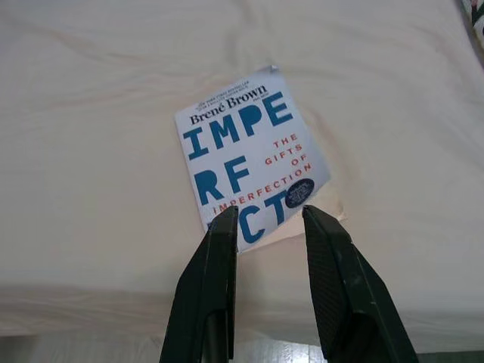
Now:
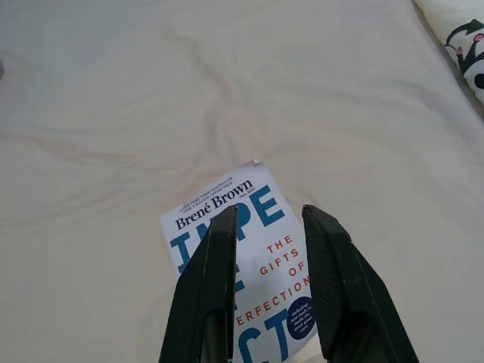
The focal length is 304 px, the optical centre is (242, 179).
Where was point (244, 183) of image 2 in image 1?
[259, 88]
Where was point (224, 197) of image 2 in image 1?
[238, 99]
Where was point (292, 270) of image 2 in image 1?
[294, 160]
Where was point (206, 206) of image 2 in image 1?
[221, 106]
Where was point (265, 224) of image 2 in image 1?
[274, 124]
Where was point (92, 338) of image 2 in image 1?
[103, 205]
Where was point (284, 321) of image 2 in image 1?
[283, 198]
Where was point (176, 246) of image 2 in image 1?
[188, 138]
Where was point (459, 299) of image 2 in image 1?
[432, 203]
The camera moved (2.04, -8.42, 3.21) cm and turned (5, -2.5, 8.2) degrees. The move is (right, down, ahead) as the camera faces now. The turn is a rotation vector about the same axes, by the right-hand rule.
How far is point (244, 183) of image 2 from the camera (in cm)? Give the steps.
In image 1: (259, 88)
Lens distortion: small
With the camera's turn undone = (259, 88) rotated by (-5, 2.5, -8.2) degrees = (261, 114)
Disparity in y = 114 − 183 = -69 px
Pixels from centre = 114 − 179 = -65 px
Depth = (focal length × move down − pixels from centre × move ahead) ÷ disparity = (304 × (-8.42) − (-65) × 3.21) ÷ (-69) = (-2559.68 − (-208.65)) ÷ (-69) = -2351.03 ÷ (-69) = 34.1 cm
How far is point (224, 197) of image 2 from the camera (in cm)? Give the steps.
In image 1: (238, 99)
Lens distortion: small
With the camera's turn undone = (238, 99) rotated by (-5, 2.5, -8.2) degrees = (242, 127)
Disparity in y = 127 − 197 = -70 px
Pixels from centre = 127 − 179 = -52 px
Depth = (focal length × move down − pixels from centre × move ahead) ÷ disparity = (304 × (-8.42) − (-52) × 3.21) ÷ (-70) = (-2559.68 − (-166.92)) ÷ (-70) = -2392.76 ÷ (-70) = 34.2 cm
